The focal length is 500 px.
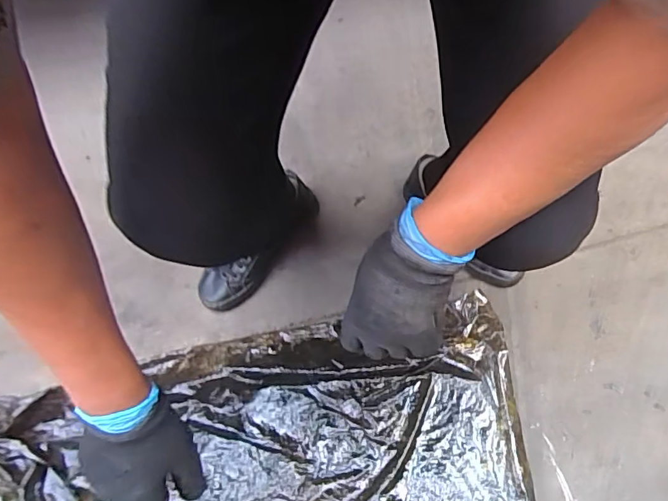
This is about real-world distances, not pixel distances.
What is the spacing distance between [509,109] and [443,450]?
535 mm

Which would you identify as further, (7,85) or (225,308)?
(225,308)

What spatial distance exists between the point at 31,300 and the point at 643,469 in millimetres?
749

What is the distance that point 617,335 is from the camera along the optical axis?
729 millimetres

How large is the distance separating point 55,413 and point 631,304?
0.936 m

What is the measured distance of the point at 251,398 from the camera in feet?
2.584

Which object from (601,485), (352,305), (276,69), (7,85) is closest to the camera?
(7,85)

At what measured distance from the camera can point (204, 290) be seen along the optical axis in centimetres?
85.7

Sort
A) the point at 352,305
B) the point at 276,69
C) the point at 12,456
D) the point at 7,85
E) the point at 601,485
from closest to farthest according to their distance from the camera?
the point at 7,85, the point at 352,305, the point at 276,69, the point at 601,485, the point at 12,456

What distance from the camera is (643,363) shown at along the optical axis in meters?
0.701

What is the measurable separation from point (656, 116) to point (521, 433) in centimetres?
54.1

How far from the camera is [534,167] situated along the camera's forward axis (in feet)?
1.077

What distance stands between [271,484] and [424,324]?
440 millimetres

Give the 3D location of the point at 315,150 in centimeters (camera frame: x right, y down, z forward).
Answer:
(-2.4, -17.4, 96.2)

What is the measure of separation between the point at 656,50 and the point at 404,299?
250 mm

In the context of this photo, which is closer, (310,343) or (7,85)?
(7,85)

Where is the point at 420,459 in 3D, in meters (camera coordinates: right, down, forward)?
(0.129, 0.311, 0.700)

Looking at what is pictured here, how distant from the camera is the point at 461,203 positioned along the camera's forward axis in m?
0.362

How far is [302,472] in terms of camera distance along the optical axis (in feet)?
2.372

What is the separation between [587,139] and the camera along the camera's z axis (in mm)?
303

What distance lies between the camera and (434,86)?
996mm

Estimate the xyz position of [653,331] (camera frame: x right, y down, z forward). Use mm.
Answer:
(517, 129, 725)

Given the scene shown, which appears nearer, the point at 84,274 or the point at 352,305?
the point at 84,274
